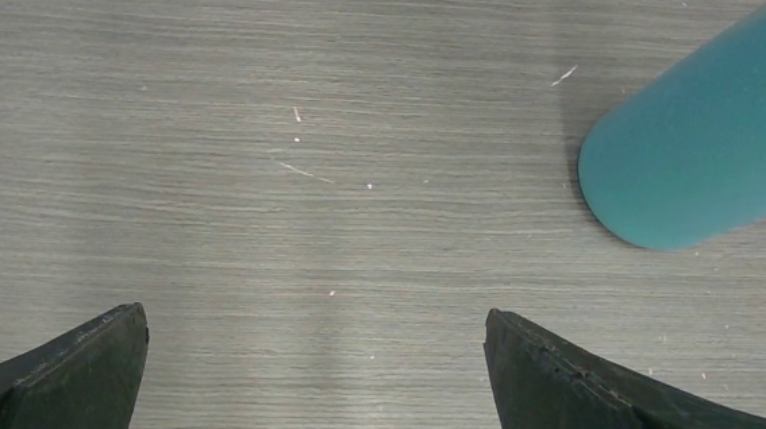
Input: 30 cm forward along the gripper axis — would that still leave it short of the tall teal vase? Answer yes or no.
Output: No
Input: how much left or right till im lined up with the tall teal vase
Reply in plain English.
Output: 18.9 cm to the right, more or less.
